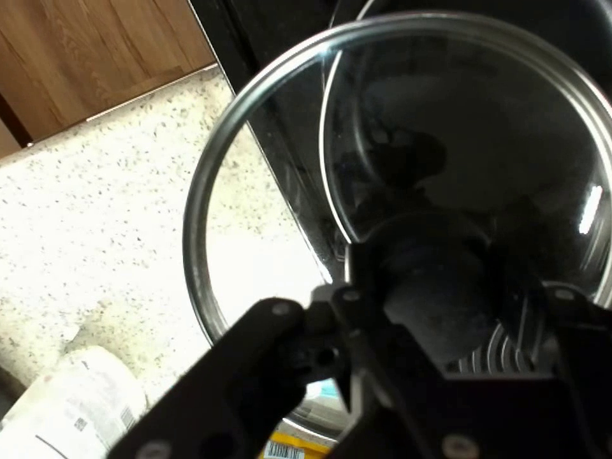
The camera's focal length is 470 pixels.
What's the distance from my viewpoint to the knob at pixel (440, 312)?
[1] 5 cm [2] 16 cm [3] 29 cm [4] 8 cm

2

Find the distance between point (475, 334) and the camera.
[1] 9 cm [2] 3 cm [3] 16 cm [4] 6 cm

3

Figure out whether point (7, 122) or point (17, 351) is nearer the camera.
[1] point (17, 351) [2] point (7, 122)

1

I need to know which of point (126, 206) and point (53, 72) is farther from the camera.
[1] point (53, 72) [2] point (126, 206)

1

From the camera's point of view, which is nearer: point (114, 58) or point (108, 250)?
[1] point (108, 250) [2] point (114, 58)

1

